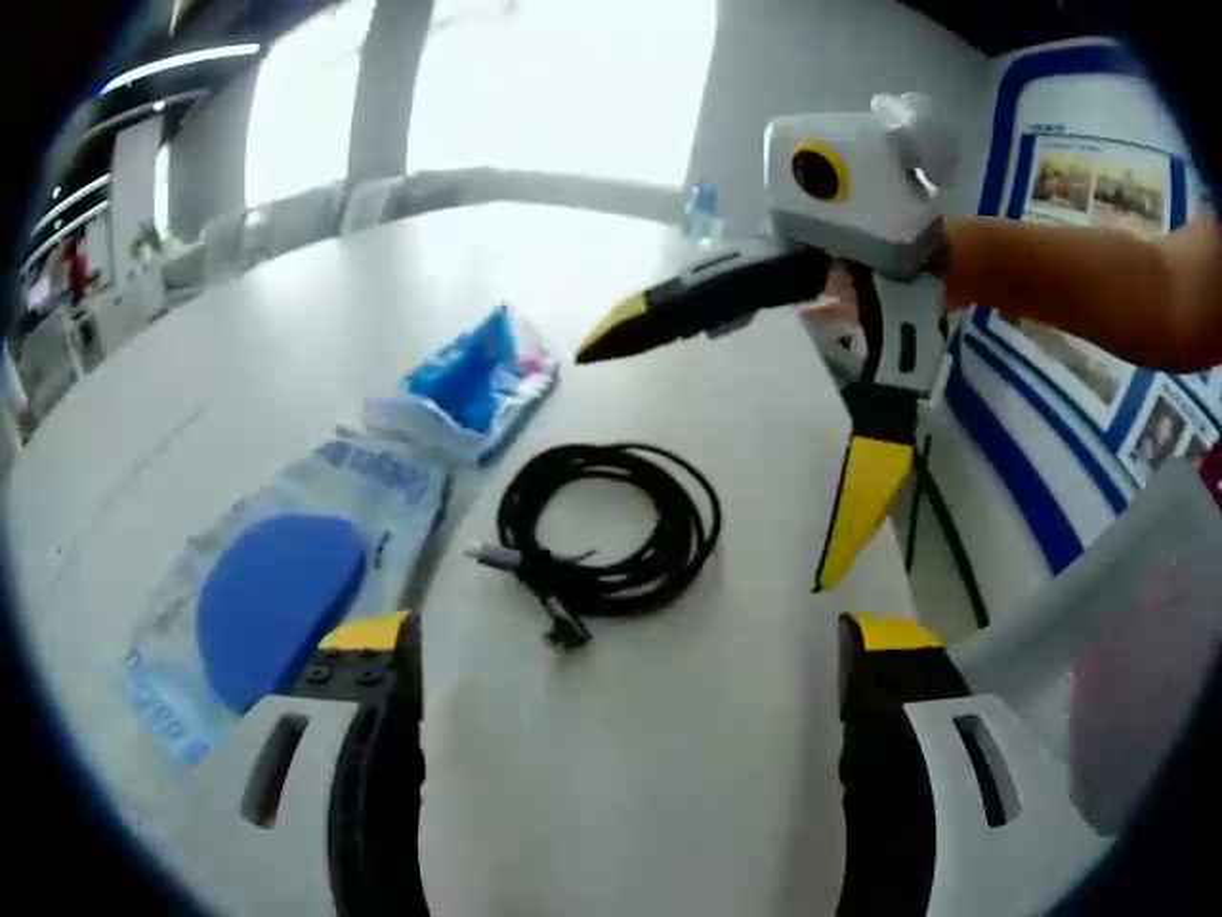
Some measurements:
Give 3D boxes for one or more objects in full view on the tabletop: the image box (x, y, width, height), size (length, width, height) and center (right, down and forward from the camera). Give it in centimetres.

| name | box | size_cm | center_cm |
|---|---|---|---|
| coiled black cable | [470, 443, 252, 207] | [12.3, 10.7, 1.6] | [-0.5, 3.4, 19.8] |

